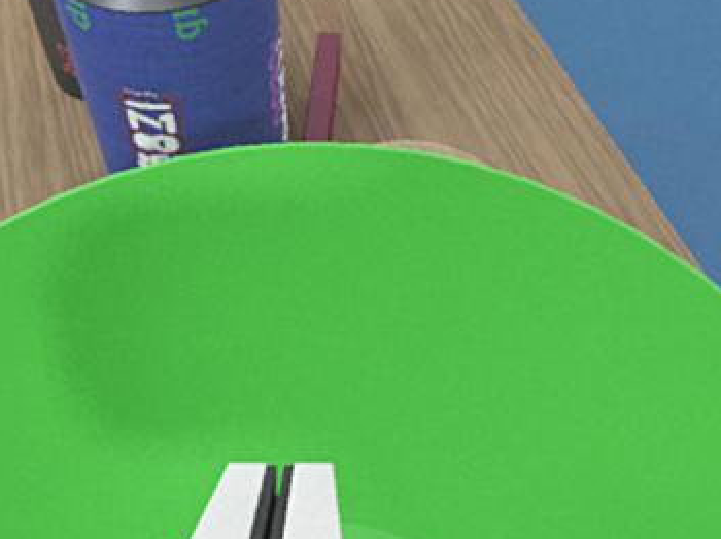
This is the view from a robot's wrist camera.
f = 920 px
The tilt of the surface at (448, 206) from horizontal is 83 degrees.
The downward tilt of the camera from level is 54 degrees.
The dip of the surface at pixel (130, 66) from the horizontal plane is 90 degrees.
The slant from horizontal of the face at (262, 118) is 90 degrees.
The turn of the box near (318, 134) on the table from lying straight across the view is 86 degrees.
